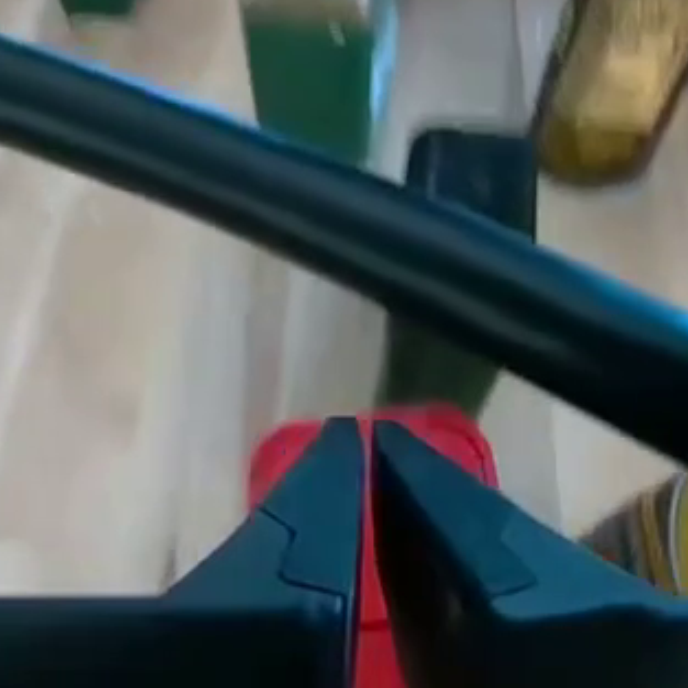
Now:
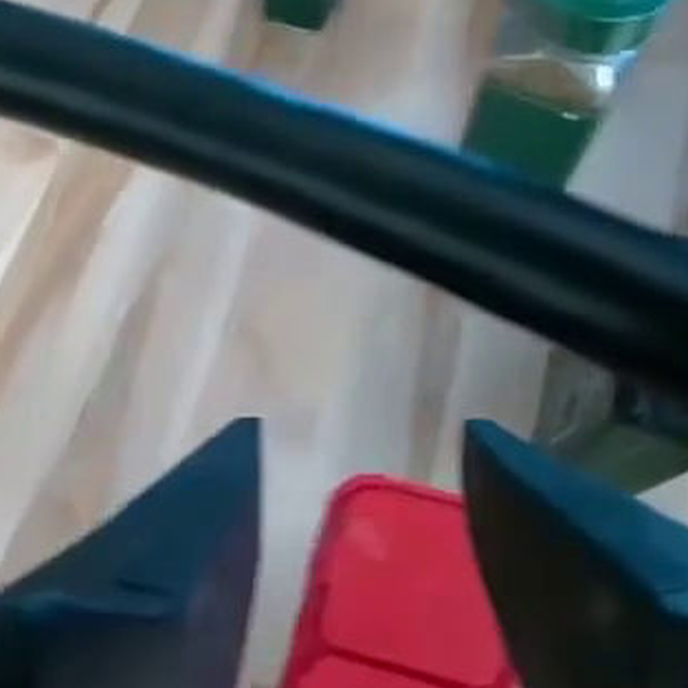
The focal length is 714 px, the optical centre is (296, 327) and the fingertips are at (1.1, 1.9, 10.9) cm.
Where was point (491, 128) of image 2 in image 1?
[272, 68]
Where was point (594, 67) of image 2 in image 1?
out of view
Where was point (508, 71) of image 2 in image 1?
out of view
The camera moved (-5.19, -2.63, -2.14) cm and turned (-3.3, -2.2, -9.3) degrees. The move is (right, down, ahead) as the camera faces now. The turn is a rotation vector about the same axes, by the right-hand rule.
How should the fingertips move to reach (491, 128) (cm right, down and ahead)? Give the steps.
In image 1: (272, 68)
Lens distortion: small
With the camera's turn undone = (272, 68) rotated by (3.3, 2.2, 9.3) degrees = (346, 22)
Disparity in x = 346 - 491 = -145 px
Pixels from centre = 346 - 296 = 50 px
Depth = (focal length * move right - pixels from centre * move ahead) / disparity = (714 * (-5.19) - 50 * (-2.14)) / (-145) = (-3705.66 - (-107)) / (-145) = -3598.66 / (-145) = 24.8 cm
Right of the camera = (x - centre x) * depth / focal length = (491 - 296) * 24.8 / 714 = 6.8 cm
Down from the camera = (y - centre y) * depth / focal length = (128 - 327) * 24.8 / 714 = -6.9 cm
Offset = (right, down, depth) - fingertips = (6.8, -6.9, 24.8) - (1.1, 1.9, 10.9) = (5.7, -8.8, 13.9) cm
Would closing now pinch that exact spot? no
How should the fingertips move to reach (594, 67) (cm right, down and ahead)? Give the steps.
In image 1: out of view, so can't triangulate
Estimated depth ~ 21.1 cm
Right of the camera = (x - centre x) * depth / focal length = (594 - 296) * 21.1 / 714 = 8.8 cm
Down from the camera = (y - centre y) * depth / focal length = (67 - 327) * 21.1 / 714 = -7.7 cm
Offset = (right, down, depth) - fingertips = (8.8, -7.7, 21.1) - (1.1, 1.9, 10.9) = (7.7, -9.6, 10.2) cm
Would closing now pinch that exact spot? no
